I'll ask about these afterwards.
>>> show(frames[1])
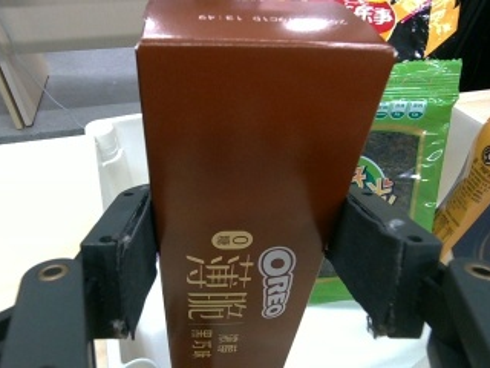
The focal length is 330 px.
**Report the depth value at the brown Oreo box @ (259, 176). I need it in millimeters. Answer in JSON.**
{"estimate_mm": 73}

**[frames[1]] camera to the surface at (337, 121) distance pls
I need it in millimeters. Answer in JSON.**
{"estimate_mm": 68}

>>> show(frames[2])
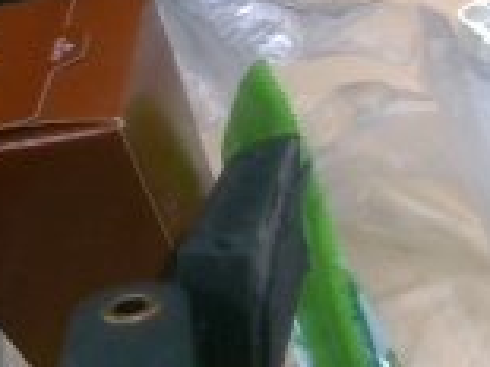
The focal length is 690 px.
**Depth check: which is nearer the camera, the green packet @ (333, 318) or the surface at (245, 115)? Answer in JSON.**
{"estimate": "green packet @ (333, 318)"}

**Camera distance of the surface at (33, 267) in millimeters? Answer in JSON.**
{"estimate_mm": 165}

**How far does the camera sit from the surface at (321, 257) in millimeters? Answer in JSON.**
{"estimate_mm": 138}

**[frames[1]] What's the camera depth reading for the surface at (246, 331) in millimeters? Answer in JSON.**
{"estimate_mm": 114}

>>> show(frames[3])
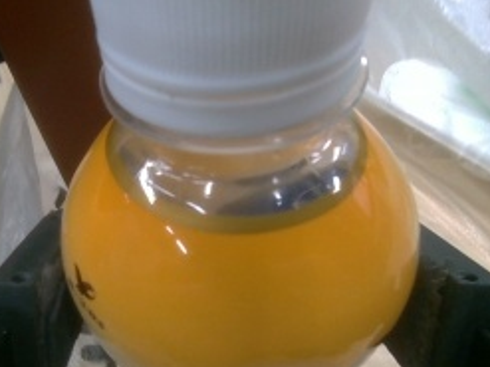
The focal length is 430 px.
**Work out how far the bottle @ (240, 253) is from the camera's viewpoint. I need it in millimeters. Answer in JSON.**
{"estimate_mm": 59}

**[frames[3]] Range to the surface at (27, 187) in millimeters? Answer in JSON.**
{"estimate_mm": 280}

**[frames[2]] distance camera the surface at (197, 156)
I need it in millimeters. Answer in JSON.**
{"estimate_mm": 205}

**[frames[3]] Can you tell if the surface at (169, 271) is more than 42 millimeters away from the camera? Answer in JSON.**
{"estimate": true}

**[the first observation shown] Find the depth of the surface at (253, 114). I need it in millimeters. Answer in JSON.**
{"estimate_mm": 64}

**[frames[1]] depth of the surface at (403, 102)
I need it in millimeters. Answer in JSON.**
{"estimate_mm": 194}

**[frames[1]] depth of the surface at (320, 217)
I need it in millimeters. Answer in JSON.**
{"estimate_mm": 84}

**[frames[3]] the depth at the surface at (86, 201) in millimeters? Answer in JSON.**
{"estimate_mm": 67}

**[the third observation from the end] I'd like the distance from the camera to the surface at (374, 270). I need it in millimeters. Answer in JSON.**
{"estimate_mm": 78}

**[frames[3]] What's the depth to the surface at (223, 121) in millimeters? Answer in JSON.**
{"estimate_mm": 54}

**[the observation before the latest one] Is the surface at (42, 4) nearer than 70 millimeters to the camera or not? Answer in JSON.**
{"estimate": false}

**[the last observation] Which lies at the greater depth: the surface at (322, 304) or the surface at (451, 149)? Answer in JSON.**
{"estimate": "surface at (451, 149)"}

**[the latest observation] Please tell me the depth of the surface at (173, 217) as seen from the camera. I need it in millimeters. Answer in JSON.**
{"estimate_mm": 60}

